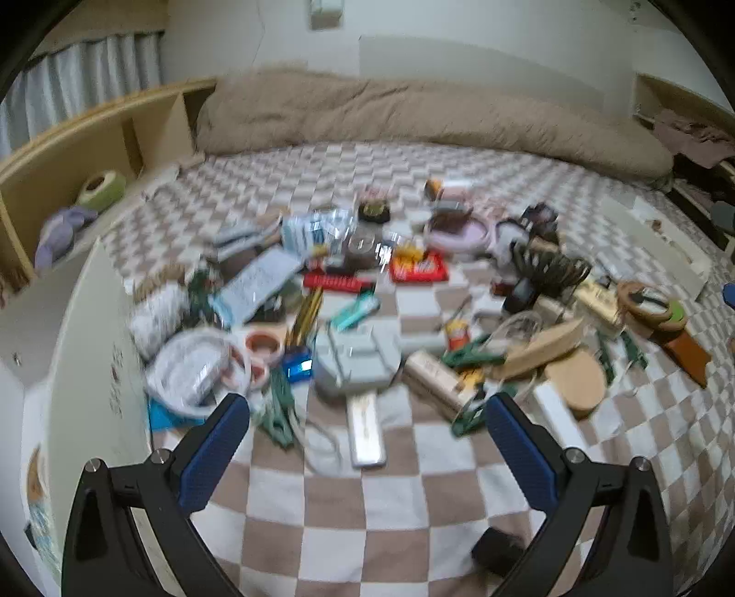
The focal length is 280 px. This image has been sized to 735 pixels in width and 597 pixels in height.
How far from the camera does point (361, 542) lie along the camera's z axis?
0.436 feet

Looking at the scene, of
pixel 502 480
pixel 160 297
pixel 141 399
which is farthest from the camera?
pixel 160 297

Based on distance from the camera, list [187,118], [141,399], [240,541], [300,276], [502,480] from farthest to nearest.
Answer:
1. [187,118]
2. [300,276]
3. [141,399]
4. [502,480]
5. [240,541]

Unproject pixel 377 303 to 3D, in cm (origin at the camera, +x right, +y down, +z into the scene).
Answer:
(1.3, -1.1, 27.5)

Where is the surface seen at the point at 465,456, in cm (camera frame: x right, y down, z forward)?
(7.0, 9.8, 17.0)

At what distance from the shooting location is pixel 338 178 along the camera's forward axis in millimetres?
520

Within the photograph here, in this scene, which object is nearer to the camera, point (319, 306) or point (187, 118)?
point (319, 306)

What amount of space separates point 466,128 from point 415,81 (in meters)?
0.27

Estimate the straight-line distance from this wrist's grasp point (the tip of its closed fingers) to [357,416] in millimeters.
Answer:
71

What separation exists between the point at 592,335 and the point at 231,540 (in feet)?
1.21

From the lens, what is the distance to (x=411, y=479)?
16.2 cm

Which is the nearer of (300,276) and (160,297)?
(160,297)

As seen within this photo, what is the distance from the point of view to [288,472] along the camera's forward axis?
0.552 ft

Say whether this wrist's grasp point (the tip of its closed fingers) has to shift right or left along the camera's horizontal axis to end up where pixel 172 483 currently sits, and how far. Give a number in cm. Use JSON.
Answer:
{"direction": "left", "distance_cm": 5.5}

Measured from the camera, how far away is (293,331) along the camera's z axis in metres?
0.26

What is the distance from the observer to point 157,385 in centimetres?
18.1

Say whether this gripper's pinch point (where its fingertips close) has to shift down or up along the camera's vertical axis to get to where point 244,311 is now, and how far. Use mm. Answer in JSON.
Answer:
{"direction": "up", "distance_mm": 39}

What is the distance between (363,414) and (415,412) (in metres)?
0.04

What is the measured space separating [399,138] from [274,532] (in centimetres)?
90.4

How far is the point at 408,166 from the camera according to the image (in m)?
0.55

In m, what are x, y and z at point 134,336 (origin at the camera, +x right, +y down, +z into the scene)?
(-0.208, 0.019, 0.193)

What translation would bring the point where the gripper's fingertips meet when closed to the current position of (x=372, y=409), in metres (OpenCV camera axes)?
(0.006, 0.033, 0.065)

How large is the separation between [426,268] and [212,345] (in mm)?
233

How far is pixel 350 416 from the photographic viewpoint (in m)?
0.19

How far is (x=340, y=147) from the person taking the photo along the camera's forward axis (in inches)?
27.28

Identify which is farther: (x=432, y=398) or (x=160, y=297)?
(x=160, y=297)

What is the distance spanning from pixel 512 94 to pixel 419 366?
102.7cm
